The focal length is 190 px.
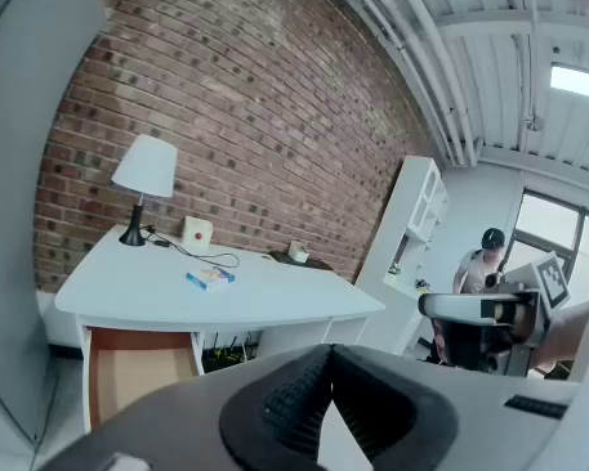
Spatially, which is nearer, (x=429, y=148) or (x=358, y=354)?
(x=358, y=354)

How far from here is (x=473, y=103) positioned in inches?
52.99

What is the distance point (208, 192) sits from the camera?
0.91m

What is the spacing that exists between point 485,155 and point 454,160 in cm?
46.4

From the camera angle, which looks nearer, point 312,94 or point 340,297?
point 340,297

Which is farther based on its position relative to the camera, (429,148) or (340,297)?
(429,148)

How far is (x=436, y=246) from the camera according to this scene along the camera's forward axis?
2069mm

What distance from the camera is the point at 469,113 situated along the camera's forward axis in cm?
150.4

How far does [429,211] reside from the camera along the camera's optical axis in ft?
5.44

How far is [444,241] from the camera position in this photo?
2011mm

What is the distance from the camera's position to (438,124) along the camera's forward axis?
160.7 cm

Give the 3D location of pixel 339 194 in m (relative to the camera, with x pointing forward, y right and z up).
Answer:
(1.358, 0.318, 0.296)

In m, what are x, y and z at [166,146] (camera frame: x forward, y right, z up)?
(0.571, -0.421, 0.292)

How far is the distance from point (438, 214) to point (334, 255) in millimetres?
1387

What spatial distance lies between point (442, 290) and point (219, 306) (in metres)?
2.47

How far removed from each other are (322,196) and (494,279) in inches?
45.65

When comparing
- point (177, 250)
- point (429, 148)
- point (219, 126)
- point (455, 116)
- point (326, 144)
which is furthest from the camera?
point (429, 148)

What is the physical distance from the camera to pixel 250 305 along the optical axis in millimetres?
540

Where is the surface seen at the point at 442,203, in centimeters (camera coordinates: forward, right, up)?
(181.7, 166.2, 39.1)

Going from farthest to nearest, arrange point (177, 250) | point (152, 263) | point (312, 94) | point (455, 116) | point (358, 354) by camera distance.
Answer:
point (455, 116), point (312, 94), point (177, 250), point (152, 263), point (358, 354)

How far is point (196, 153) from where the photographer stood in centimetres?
82.7

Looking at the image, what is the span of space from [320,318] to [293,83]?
3.828 ft

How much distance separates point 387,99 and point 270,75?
1034mm
